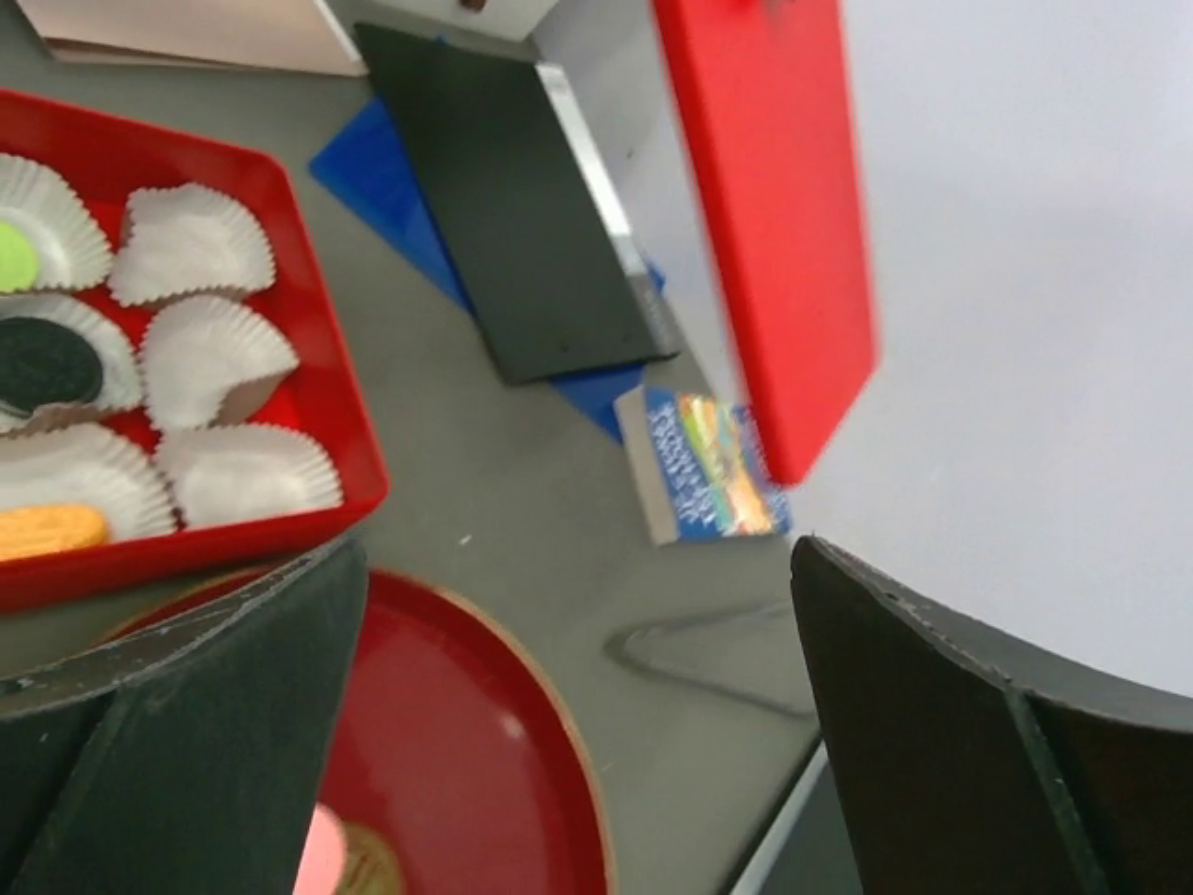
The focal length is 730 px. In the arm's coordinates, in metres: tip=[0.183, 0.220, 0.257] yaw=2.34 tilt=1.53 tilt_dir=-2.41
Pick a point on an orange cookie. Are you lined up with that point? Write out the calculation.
Orange cookie: at (60, 526)
Spot straight below the gripper: (154, 767)
Error right in the picture ≈ -0.068 m
Error up in the picture ≈ 0.069 m
Picture right, in the arm's axes = (cos(yaw), sin(yaw)) = (cos(2.34), sin(2.34)) = (-0.696, 0.718)
Picture up, in the arm's axes = (-sin(yaw), cos(yaw)) = (-0.718, -0.696)
Move = error right * picture right + error up * picture up = -0.068 * (-0.696, 0.718) + 0.069 * (-0.718, -0.696) = (-0.002, -0.097) m
Goal = tip + move = (0.183, 0.220) + (-0.002, -0.097) = (0.181, 0.123) m
Length of the move = sqrt((-0.002)^2 + (-0.097)^2) = 0.097 m
Lined up (within 0.02 m)? 0.097 >= 0.02, so no
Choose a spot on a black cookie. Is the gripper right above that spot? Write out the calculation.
Black cookie: at (51, 364)
Spot straight below the gripper: (154, 767)
Error right in the picture ≈ -0.098 m
Error up in the picture ≈ 0.139 m
Picture right, in the arm's axes = (cos(yaw), sin(yaw)) = (cos(2.34), sin(2.34)) = (-0.696, 0.718)
Picture up, in the arm's axes = (-sin(yaw), cos(yaw)) = (-0.718, -0.696)
Move = error right * picture right + error up * picture up = -0.098 * (-0.696, 0.718) + 0.139 * (-0.718, -0.696) = (-0.032, -0.167) m
Goal = tip + move = (0.183, 0.220) + (-0.032, -0.167) = (0.151, 0.053) m
Length of the move = sqrt((-0.032)^2 + (-0.167)^2) = 0.170 m
Lined up (within 0.02 m)? 0.170 >= 0.02, so no
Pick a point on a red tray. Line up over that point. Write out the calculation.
Red tray: at (109, 157)
Spot straight below the gripper: (154, 767)
Error right in the picture ≈ -0.121 m
Error up in the picture ≈ 0.242 m
Picture right, in the arm's axes = (cos(yaw), sin(yaw)) = (cos(2.34), sin(2.34)) = (-0.696, 0.718)
Picture up, in the arm's axes = (-sin(yaw), cos(yaw)) = (-0.718, -0.696)
Move = error right * picture right + error up * picture up = -0.121 * (-0.696, 0.718) + 0.242 * (-0.718, -0.696) = (-0.090, -0.255) m
Goal = tip + move = (0.183, 0.220) + (-0.090, -0.255) = (0.093, -0.035) m
Length of the move = sqrt((-0.090)^2 + (-0.255)^2) = 0.270 m
Lined up before moving (within 0.02 m)? 0.270 >= 0.02, so no
